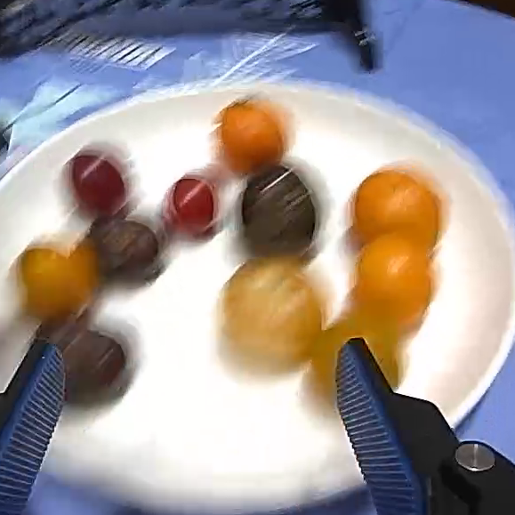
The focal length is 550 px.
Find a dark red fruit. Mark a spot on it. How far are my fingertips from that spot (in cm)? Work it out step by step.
Where the fingertips would meet: at (206, 360), depth ≈ 12.9 cm
Dark red fruit: at (97, 180), depth ≈ 26.8 cm
Forward = object depth - fingertip depth = 26.8 - 12.9 = 13.9 cm
Right of the fingertips ≈ -5.3 cm
Down from the fingertips ≈ -5.1 cm
Straight-line distance = √(forward² + right² + down²) = √(13.9² + (-5.3)² + (-5.1)²) = 15.7 cm
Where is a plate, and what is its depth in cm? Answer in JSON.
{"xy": [200, 437], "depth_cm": 19.0}
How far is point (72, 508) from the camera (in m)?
0.18
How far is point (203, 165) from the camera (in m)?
0.32
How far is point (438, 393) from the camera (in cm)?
17.6
